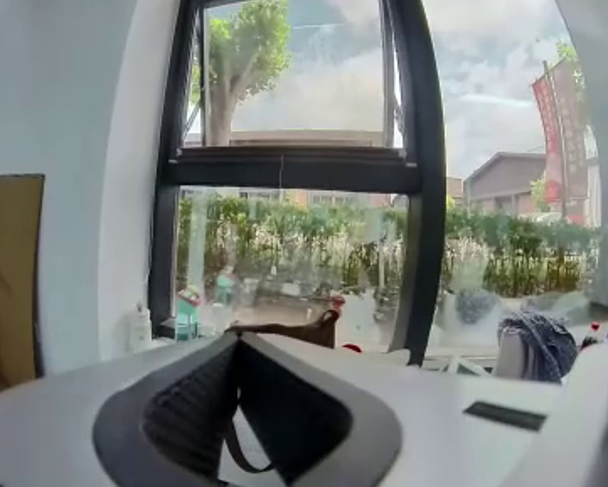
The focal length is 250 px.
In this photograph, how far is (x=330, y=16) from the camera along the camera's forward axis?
30.11 inches

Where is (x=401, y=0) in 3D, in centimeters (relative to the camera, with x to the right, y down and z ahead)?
(41.2, -82.3, 67.7)

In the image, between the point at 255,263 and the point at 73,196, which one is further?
the point at 255,263

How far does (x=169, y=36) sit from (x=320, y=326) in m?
1.154

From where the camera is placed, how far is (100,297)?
56.6cm

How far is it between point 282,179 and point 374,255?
42.0 cm

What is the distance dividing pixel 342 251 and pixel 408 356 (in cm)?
40.9

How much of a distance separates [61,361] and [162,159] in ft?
2.751

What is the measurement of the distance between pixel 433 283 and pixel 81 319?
1.062 m

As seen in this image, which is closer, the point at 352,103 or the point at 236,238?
the point at 352,103

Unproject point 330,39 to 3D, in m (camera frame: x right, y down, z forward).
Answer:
(0.143, -0.735, 0.779)

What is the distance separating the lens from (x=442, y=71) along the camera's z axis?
737 mm

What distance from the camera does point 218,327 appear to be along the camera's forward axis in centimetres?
71.3

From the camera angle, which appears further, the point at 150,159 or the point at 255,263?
the point at 255,263

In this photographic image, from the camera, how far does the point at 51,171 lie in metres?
0.541

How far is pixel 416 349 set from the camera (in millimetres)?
782

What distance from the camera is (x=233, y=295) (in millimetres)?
1013

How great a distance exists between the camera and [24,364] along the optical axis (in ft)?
1.870

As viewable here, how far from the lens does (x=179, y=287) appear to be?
0.965m

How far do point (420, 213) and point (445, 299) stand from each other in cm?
31.9

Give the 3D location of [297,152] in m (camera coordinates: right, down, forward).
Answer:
(-0.013, -0.284, 0.773)
